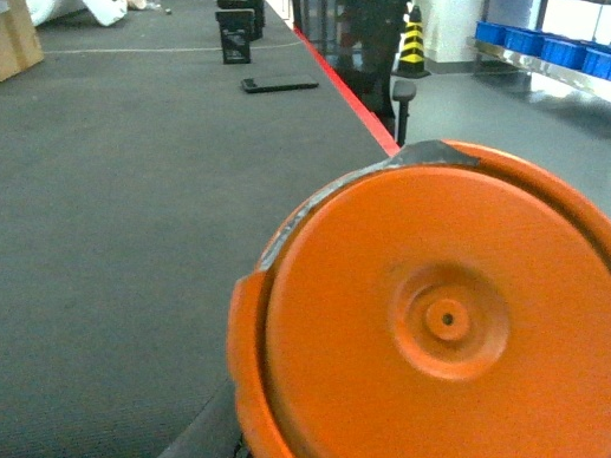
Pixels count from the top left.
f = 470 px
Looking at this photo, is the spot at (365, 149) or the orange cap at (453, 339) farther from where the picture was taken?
the spot at (365, 149)
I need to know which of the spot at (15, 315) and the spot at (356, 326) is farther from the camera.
the spot at (15, 315)
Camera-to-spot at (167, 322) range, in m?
0.427 metres
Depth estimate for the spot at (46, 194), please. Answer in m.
0.650 metres
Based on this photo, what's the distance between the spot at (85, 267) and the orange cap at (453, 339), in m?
0.492 metres
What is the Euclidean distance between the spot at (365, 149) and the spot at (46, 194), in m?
0.466 metres
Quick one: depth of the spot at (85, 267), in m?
0.500 metres
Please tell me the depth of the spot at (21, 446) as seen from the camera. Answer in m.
0.336 metres
